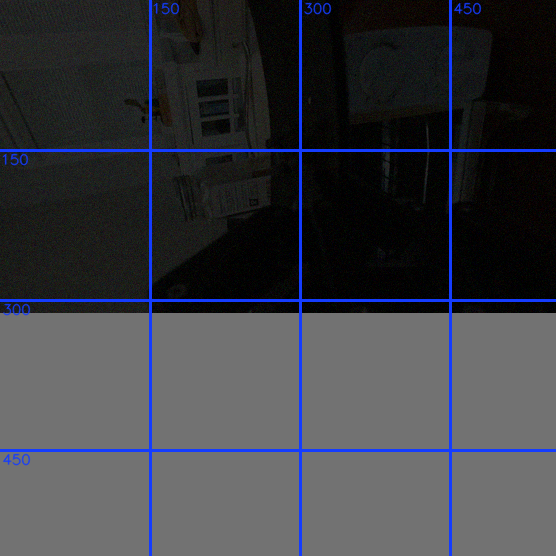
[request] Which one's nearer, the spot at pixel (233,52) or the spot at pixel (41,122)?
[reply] spot at pixel (233,52)
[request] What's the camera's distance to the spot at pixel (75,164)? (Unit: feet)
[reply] 7.4
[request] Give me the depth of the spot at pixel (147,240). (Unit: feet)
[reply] 7.0
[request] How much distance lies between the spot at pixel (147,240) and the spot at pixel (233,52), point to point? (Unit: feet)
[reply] 4.4
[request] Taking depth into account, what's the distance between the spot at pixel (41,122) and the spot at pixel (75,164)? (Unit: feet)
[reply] 1.2
